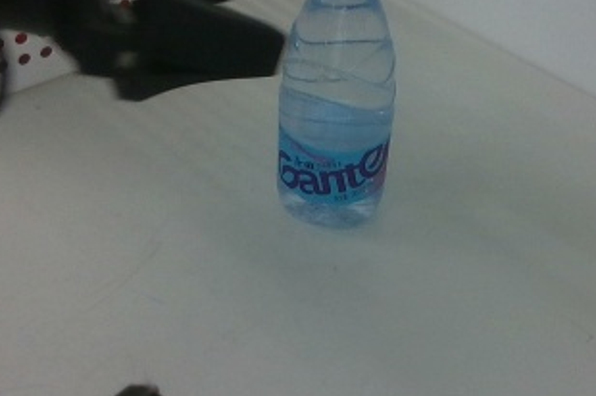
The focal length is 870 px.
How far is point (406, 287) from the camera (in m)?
0.497
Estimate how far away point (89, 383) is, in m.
0.427
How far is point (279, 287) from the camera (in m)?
0.487
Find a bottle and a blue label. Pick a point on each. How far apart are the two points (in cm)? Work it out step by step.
Bottle: at (337, 83), depth ≈ 45.5 cm
Blue label: at (333, 179), depth ≈ 49.2 cm
Gap across the image ≈ 4.9 cm
Depth gap = 49.2 - 45.5 = 3.7 cm
Distance = √(gap across the image² + depth gap²) = √(4.9² + 3.7²) = 6.1 cm
